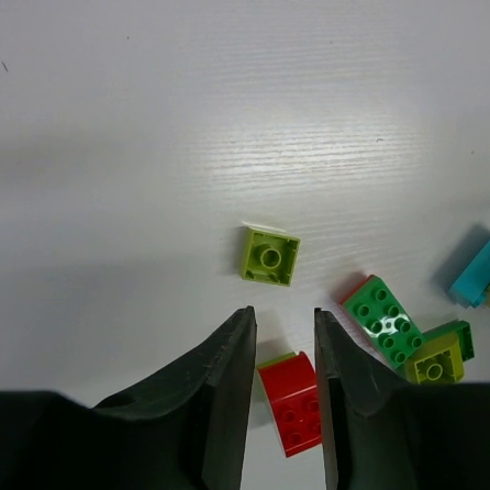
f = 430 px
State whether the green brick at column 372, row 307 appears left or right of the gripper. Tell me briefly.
Confirmed: right.
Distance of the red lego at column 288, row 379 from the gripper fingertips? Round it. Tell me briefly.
About 12 centimetres.
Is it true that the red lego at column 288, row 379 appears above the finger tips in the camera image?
No.
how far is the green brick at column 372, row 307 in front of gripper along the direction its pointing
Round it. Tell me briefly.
8 centimetres ahead.
